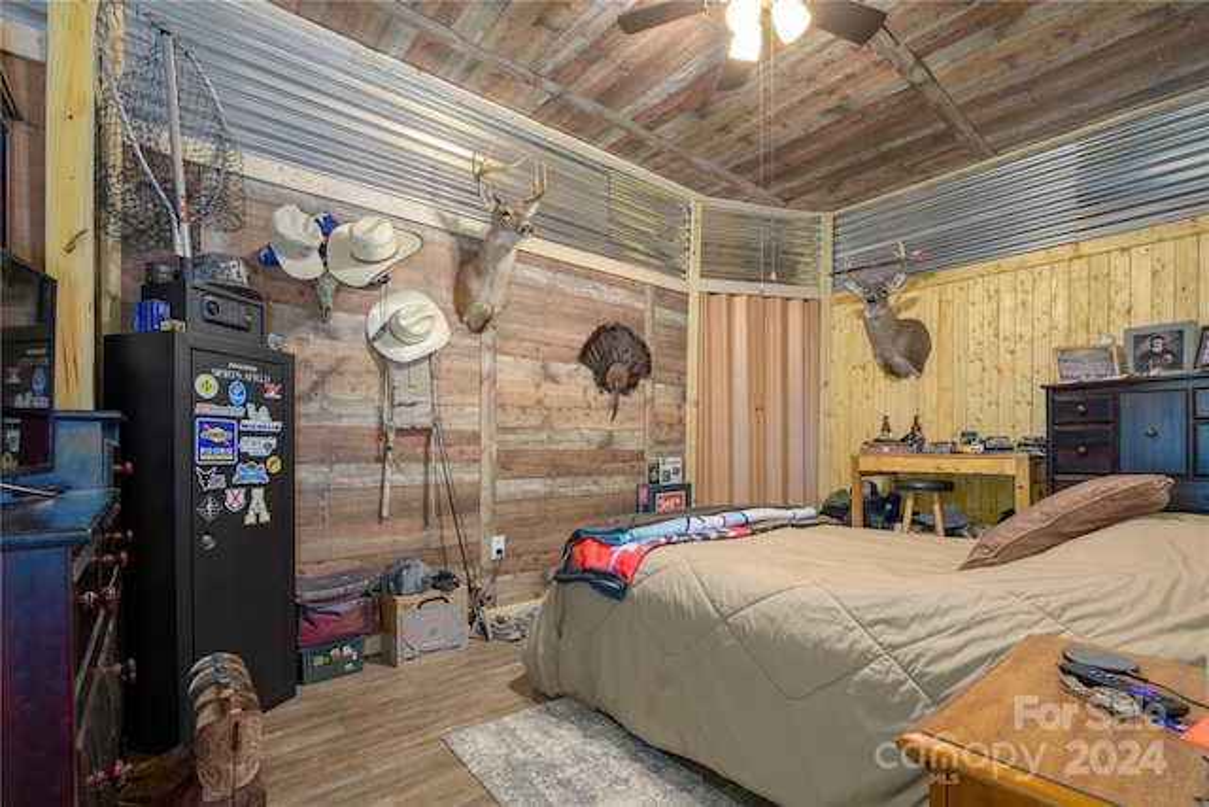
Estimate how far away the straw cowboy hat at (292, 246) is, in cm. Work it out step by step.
Edges: (295, 204), (295, 279)
Actual size ≈ 35.6 cm
Size in the image = 279 − 204 = 75 px
Focal length ≈ 580 px
Depth = focal length × actual size / size in the image = 580 × 35.6 / 75 = 275.3 cm
